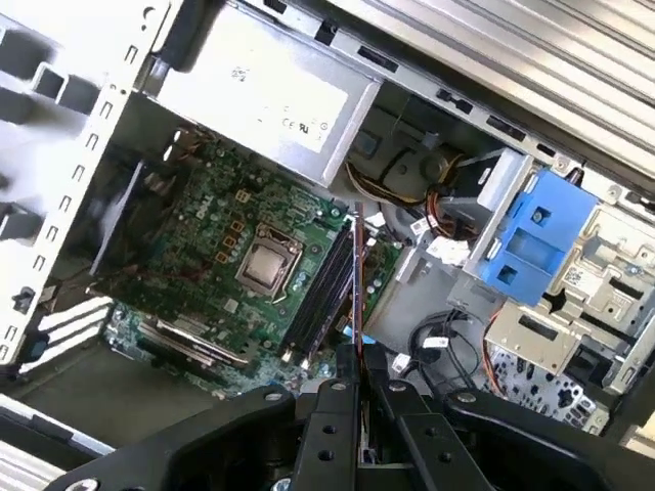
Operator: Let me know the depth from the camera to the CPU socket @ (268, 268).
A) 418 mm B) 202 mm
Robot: A) 418 mm
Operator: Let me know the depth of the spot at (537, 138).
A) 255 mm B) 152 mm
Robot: A) 255 mm
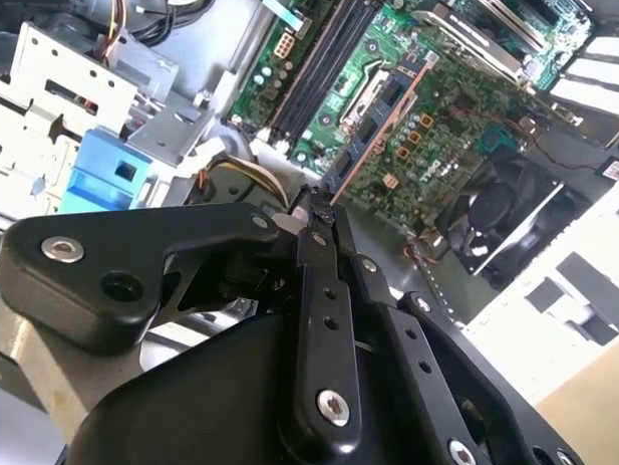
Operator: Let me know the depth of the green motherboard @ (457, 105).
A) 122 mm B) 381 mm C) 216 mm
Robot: B) 381 mm
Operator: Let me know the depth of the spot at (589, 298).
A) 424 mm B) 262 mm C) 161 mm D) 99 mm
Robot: A) 424 mm
